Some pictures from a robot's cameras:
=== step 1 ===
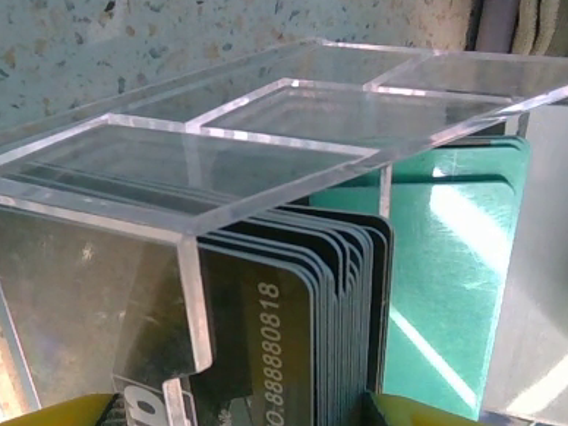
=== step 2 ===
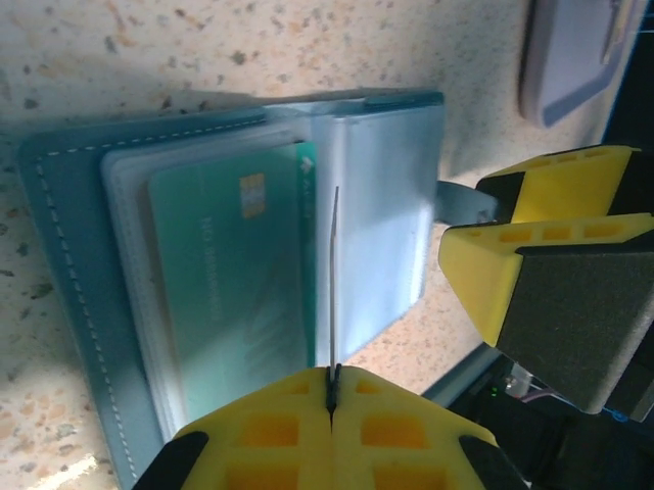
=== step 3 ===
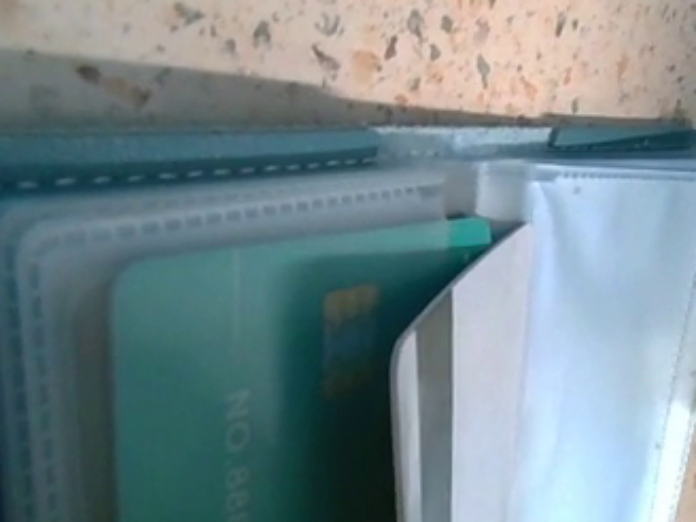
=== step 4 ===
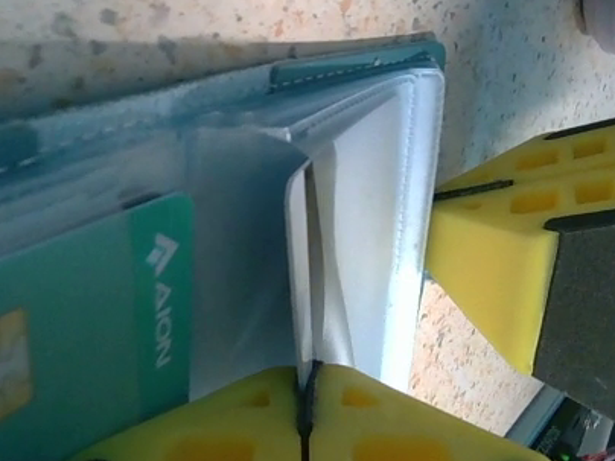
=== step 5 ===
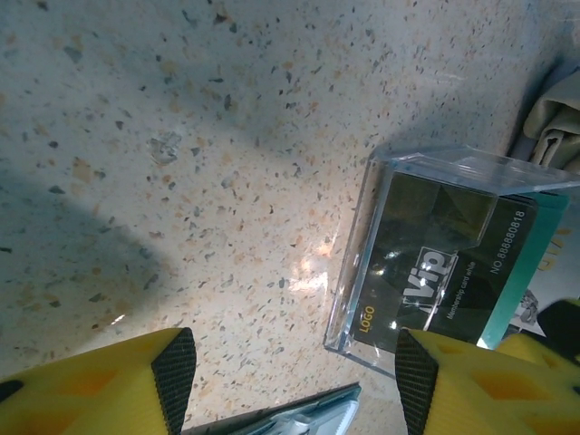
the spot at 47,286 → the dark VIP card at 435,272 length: 135 millimetres.
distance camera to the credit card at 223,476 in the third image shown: 78 millimetres.
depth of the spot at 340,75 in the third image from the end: 95 millimetres.
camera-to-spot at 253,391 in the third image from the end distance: 80 millimetres.
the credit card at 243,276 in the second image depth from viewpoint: 107 millimetres.
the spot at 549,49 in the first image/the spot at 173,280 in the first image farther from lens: The spot at 549,49 in the first image.
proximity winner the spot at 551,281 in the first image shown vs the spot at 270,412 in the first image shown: The spot at 270,412 in the first image shown.
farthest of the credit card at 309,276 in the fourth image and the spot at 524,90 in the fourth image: The spot at 524,90 in the fourth image.
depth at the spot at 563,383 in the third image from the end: 129 millimetres.
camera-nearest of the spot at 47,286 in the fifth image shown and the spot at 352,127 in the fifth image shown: The spot at 47,286 in the fifth image shown.
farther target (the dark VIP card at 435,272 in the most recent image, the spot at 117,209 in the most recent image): The dark VIP card at 435,272 in the most recent image.
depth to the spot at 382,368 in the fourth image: 149 millimetres.
